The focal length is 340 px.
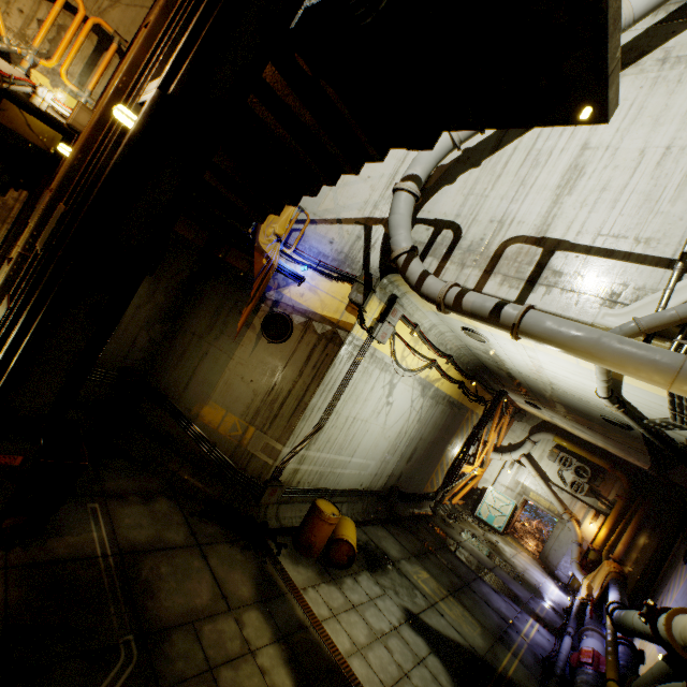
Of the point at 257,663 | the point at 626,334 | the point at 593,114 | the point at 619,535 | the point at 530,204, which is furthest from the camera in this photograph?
the point at 619,535

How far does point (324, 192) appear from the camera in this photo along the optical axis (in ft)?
29.1

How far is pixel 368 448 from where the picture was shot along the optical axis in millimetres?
11281

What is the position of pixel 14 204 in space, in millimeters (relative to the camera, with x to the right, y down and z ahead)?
(-6117, -2585, 6387)

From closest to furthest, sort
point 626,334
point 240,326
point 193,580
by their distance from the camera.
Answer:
point 626,334
point 193,580
point 240,326

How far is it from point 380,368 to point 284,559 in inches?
210

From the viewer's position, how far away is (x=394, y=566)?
33.8ft

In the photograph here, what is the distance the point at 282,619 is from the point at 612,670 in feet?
23.8

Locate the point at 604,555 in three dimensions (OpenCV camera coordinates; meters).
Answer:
(12.61, 10.23, 16.58)

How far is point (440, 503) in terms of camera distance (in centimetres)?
1836

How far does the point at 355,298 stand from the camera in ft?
27.1

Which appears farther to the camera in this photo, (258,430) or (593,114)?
(258,430)

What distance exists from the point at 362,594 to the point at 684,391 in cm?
777

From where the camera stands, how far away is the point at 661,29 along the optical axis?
647cm

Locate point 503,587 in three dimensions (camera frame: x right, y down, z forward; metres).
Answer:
(6.14, 9.35, 13.15)

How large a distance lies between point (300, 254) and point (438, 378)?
7039 millimetres

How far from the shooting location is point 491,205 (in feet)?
24.1

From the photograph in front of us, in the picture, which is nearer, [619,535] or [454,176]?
[454,176]

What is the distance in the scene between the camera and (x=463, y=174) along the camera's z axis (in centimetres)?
805

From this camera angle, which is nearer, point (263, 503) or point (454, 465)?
point (263, 503)

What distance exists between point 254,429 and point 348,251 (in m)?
5.09

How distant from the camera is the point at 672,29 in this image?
6355mm

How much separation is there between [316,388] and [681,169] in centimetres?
788
